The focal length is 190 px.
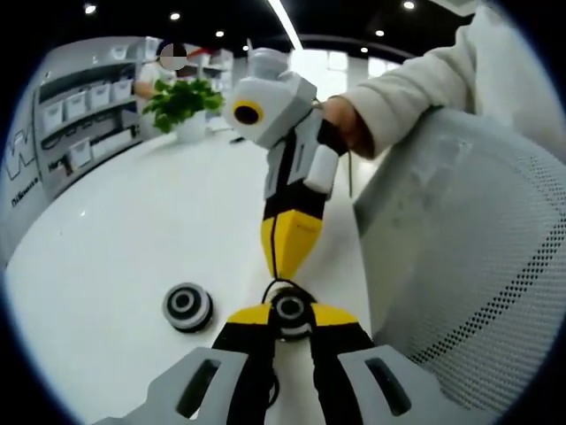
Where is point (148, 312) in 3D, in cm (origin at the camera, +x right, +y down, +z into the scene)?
(-13.1, 8.9, 12.3)

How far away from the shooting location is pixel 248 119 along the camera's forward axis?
150mm

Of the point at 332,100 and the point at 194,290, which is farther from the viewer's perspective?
the point at 332,100

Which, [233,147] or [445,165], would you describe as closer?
[445,165]

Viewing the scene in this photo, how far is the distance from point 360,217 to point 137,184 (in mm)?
499

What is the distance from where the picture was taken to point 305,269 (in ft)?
0.588

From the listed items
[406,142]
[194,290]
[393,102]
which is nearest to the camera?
[194,290]

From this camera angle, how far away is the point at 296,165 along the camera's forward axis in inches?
5.54

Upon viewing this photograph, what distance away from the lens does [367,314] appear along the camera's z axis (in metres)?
0.136

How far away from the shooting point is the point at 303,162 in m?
0.134

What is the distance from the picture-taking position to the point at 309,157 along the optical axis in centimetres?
13.0

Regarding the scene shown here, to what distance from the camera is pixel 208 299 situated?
0.131m

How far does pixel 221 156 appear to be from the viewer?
474mm

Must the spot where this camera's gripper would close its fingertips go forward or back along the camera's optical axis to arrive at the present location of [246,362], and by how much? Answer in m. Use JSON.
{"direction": "back", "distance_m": 0.063}

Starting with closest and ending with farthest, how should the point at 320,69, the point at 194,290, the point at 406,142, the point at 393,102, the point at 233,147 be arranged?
1. the point at 194,290
2. the point at 393,102
3. the point at 406,142
4. the point at 233,147
5. the point at 320,69

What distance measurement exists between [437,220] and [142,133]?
2599 mm

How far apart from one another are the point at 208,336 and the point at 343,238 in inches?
6.93

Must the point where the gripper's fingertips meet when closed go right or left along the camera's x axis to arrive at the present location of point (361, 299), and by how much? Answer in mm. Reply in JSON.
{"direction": "right", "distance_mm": 62}

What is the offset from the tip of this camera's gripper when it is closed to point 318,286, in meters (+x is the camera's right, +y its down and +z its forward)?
(0.024, 0.004, 0.047)

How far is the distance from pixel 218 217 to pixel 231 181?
4.43 inches

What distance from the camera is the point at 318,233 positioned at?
0.133 metres

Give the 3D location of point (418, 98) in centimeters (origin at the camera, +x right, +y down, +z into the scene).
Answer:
(16.3, -14.9, 15.7)

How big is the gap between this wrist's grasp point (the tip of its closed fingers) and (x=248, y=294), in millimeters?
56

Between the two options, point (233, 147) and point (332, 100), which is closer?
point (332, 100)

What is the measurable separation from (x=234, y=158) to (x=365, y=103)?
36.5cm

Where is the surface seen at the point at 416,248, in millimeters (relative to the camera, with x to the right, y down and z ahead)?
(136, 32, 166)

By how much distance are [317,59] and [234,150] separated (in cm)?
494.7
